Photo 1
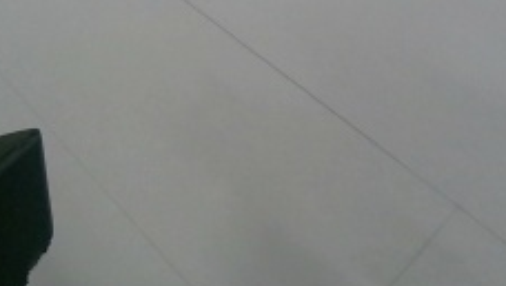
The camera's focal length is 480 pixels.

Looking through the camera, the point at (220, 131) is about 21.1 centimeters away.
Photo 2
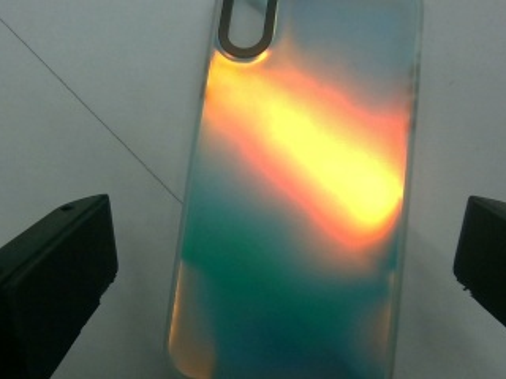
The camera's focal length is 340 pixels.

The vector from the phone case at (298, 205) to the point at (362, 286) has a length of 3.5 centimeters.
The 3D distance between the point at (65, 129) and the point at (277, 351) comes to 11.4 centimeters.
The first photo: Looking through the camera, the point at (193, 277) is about 18.8 centimeters away.
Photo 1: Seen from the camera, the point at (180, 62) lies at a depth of 22.8 centimeters.
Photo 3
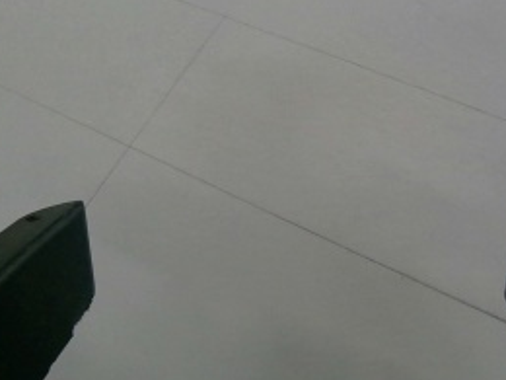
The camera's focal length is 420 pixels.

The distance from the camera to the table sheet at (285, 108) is 21.0 centimeters.
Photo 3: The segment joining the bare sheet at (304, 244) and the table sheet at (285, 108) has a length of 7.0 centimeters.
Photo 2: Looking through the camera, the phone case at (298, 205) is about 12.2 centimeters away.
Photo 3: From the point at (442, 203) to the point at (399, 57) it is 8.3 centimeters.
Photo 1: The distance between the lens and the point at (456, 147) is 19.6 centimeters.
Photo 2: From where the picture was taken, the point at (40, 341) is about 6.2 centimeters away.
